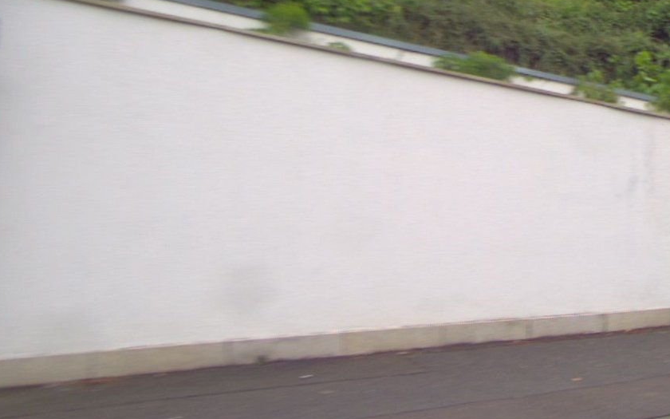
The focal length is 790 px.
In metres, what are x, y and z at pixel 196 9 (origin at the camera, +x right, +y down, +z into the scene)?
(-1.19, -1.71, 7.29)

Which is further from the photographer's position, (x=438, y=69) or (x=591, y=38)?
(x=591, y=38)

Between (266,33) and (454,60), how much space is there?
7.24ft

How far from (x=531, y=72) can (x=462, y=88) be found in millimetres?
1683

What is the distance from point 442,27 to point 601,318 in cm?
386

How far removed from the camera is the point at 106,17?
626 cm

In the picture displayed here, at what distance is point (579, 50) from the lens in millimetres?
10091

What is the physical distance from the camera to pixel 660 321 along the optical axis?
27.6ft

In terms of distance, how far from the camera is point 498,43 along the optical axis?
32.2 ft

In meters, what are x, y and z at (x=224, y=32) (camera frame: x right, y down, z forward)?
(-0.86, -1.38, 6.58)

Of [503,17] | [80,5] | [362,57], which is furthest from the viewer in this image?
[503,17]

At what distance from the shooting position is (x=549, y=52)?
992 cm

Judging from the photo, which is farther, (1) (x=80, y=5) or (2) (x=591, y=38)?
(2) (x=591, y=38)

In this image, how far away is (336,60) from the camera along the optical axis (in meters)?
6.93

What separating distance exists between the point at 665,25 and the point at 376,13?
17.0 ft

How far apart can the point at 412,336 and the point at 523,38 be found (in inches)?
174

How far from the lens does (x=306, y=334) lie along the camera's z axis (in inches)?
269

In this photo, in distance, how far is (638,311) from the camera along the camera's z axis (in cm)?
828

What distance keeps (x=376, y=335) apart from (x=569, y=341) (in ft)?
7.02

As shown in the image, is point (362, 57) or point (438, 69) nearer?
point (362, 57)

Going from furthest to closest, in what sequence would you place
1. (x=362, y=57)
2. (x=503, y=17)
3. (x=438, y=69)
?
(x=503, y=17) → (x=438, y=69) → (x=362, y=57)

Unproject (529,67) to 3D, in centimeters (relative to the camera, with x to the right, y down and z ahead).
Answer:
(252, -177, 991)

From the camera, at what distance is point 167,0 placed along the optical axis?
7.21 m
